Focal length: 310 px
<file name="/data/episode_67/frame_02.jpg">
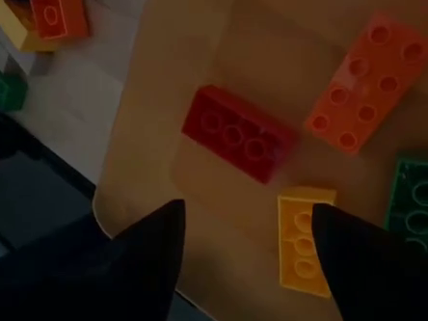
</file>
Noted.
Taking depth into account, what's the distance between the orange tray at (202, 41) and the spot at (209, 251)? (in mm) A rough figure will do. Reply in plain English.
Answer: They're about 160 millimeters apart.
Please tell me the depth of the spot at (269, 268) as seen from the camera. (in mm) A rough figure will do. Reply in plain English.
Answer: Around 232 millimeters.
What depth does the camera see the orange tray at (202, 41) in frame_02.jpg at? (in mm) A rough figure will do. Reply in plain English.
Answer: It's roughly 203 millimeters from the lens.
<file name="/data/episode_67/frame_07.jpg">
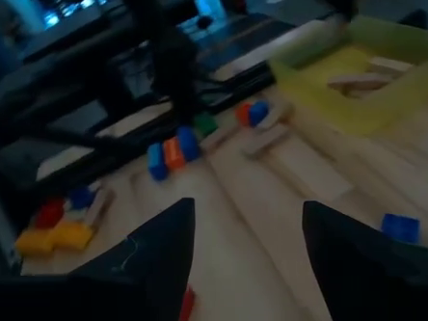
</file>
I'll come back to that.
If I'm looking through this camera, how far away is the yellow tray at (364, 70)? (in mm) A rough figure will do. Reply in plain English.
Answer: It's about 544 millimeters away.
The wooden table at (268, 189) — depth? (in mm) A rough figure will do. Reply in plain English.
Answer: Close to 430 millimeters.
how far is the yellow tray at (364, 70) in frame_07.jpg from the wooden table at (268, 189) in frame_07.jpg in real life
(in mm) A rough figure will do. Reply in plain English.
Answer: approx 299 millimeters
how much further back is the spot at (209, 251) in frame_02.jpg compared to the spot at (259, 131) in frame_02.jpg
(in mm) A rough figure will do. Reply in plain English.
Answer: About 73 millimeters.
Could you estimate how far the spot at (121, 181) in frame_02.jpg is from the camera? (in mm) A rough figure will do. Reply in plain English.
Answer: That's 202 millimeters.
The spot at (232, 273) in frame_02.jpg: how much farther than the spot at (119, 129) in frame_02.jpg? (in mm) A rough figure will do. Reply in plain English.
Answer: Just about 71 millimeters.
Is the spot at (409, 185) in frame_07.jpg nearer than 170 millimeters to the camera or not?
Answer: no
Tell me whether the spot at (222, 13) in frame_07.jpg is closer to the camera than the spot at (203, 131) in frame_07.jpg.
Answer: no
